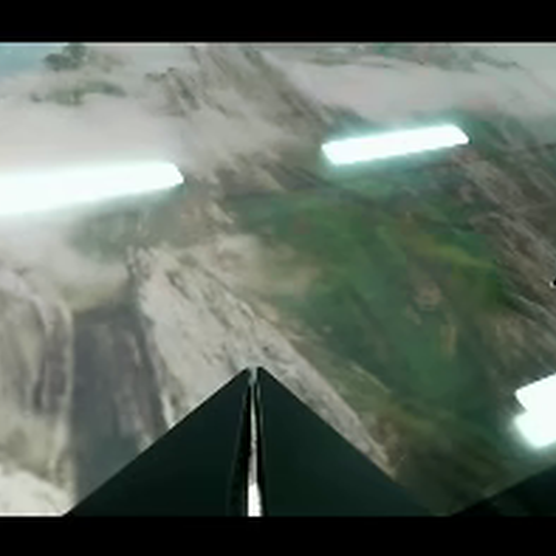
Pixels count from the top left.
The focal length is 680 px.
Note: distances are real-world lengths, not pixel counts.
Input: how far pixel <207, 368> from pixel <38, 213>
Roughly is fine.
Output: 0.17 meters.
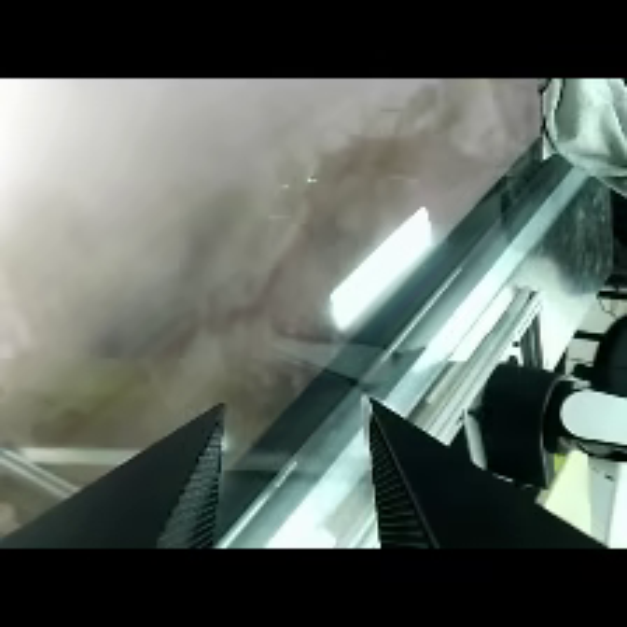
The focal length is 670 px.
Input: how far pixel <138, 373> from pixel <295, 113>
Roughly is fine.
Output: 0.22 meters.
